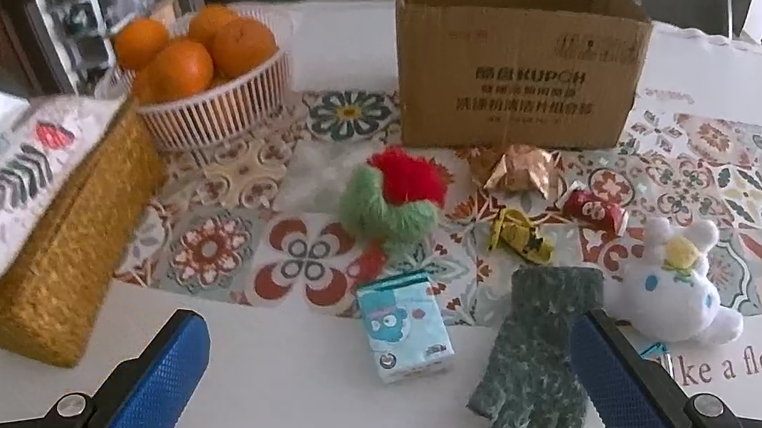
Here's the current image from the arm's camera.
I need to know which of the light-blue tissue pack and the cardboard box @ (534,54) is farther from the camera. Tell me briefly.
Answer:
The cardboard box is more distant.
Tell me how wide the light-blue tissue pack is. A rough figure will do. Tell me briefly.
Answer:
Looks like 0.05 m.
